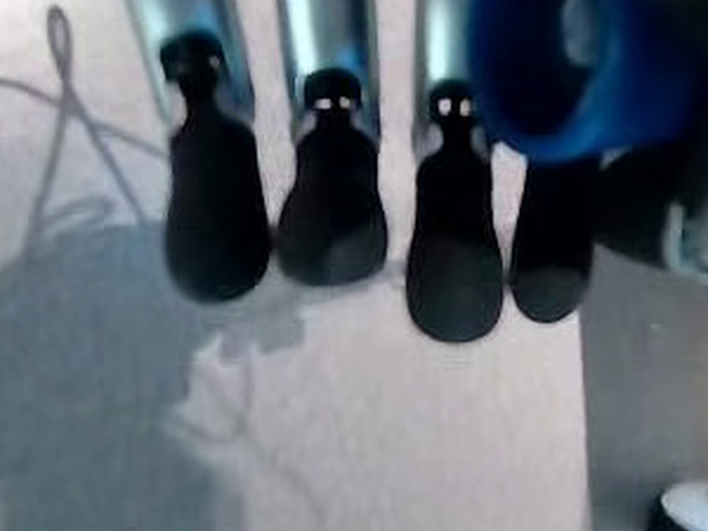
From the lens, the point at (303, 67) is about 13.7 cm away.
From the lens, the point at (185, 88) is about 12.2 cm away.
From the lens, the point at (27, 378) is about 39.4 cm away.
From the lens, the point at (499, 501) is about 52.8 cm away.
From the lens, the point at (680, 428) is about 59.6 cm away.
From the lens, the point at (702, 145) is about 8.6 cm away.
